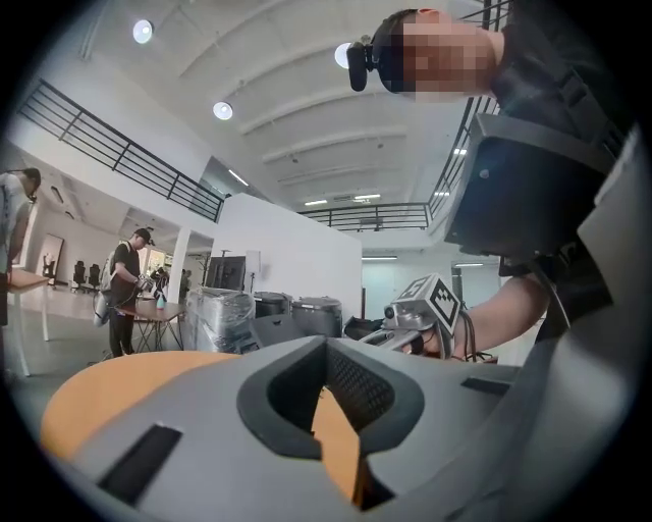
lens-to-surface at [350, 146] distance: 5.03 m
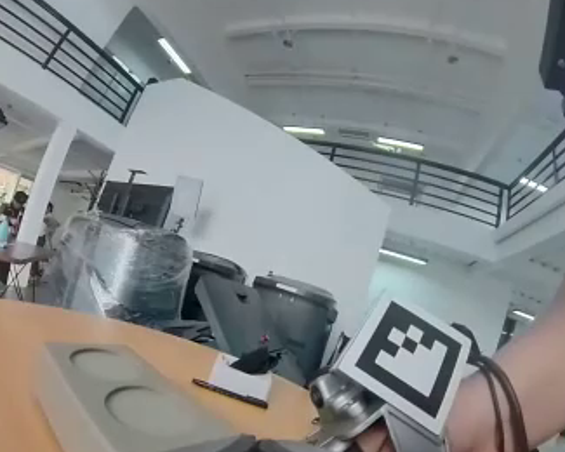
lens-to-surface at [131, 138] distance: 4.15 m
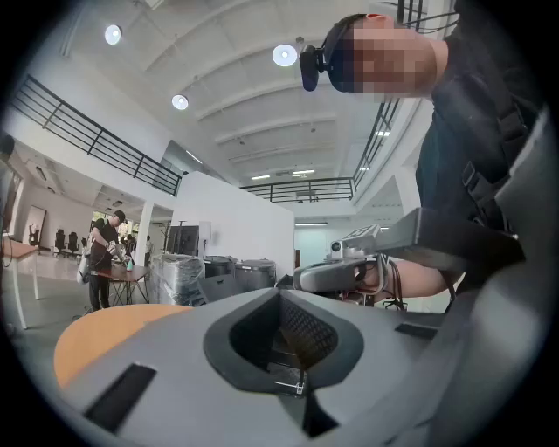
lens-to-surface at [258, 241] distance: 3.02 m
